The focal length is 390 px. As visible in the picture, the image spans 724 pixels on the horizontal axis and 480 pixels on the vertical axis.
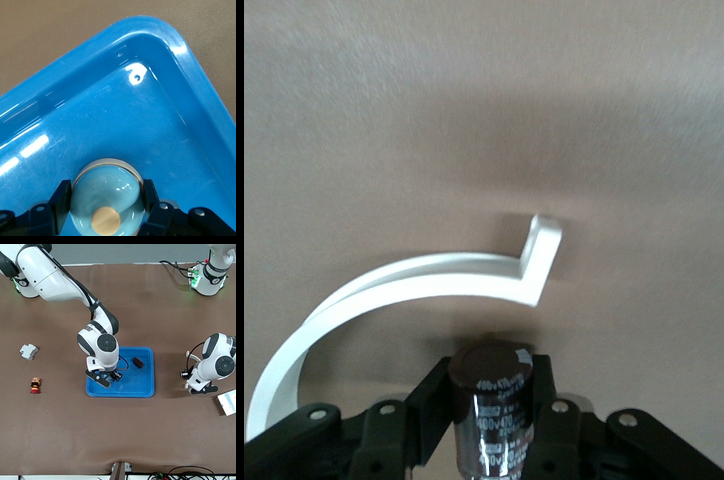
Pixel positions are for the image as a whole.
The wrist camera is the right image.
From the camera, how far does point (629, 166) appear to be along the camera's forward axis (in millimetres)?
134

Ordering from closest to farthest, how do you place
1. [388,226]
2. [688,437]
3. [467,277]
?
1. [467,277]
2. [388,226]
3. [688,437]

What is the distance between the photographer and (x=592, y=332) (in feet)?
0.51

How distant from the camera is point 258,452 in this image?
0.10 m

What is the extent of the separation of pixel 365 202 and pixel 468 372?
7.0 centimetres

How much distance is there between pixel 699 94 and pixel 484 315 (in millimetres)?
112

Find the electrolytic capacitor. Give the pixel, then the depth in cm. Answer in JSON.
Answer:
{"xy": [491, 396], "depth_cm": 12.4}

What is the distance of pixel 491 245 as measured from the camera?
0.15m

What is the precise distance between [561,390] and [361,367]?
0.09 meters

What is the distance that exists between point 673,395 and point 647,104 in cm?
12.6

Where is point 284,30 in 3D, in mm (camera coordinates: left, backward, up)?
(62, -126, 65)

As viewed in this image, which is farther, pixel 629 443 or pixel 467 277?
pixel 467 277

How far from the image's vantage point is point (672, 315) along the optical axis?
0.500ft

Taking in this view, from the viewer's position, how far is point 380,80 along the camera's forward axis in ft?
0.42

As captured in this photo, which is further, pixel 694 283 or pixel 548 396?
pixel 694 283

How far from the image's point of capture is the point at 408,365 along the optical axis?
0.17 m

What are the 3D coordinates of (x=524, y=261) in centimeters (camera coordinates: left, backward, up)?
(-1.4, -13.0, -0.7)

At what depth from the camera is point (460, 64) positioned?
12.6 cm
